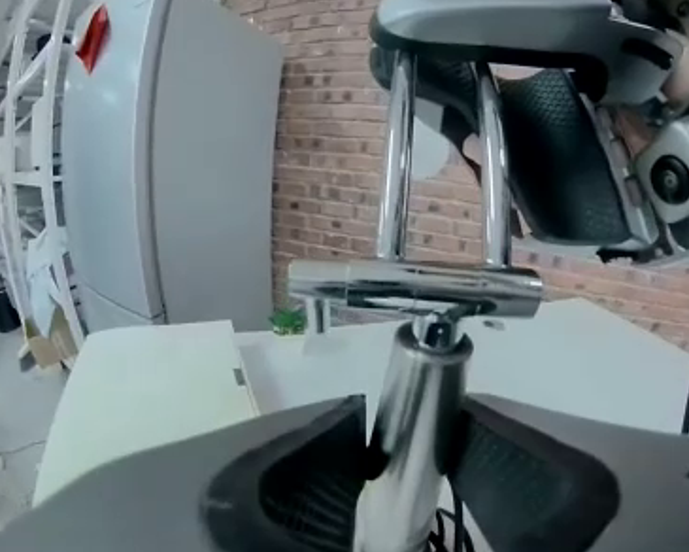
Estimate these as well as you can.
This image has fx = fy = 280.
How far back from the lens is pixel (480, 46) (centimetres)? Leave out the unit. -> 7.0
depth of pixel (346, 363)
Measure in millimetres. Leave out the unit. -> 507
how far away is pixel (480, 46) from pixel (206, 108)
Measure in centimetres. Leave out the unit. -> 85.9
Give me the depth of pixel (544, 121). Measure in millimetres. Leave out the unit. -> 87
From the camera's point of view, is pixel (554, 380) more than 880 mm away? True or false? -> False
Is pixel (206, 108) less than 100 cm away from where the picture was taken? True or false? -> True
